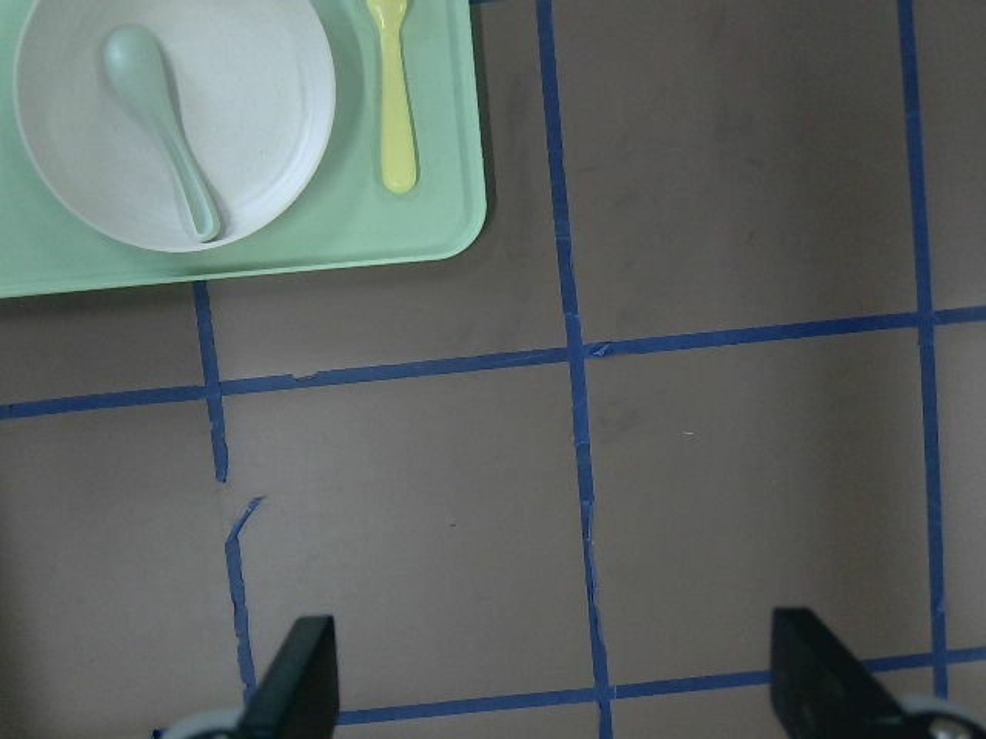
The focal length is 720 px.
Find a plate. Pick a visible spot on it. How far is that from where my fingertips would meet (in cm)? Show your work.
Where the fingertips would meet: pixel (549, 629), depth: about 16.0 cm
Plate: pixel (251, 70), depth: about 46.4 cm
Forward = object depth - fingertip depth = 46.4 - 16.0 = 30.4 cm
Right of the fingertips: about -17.0 cm
Down from the fingertips: about -25.4 cm
Straight-line distance = sqrt(forward^2 + right^2 + down^2) = sqrt(30.4^2 + (-17.0)^2 + (-25.4)^2) = 43.1 cm
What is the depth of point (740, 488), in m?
0.490
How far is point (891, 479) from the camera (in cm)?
49.0
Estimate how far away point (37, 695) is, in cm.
49.5
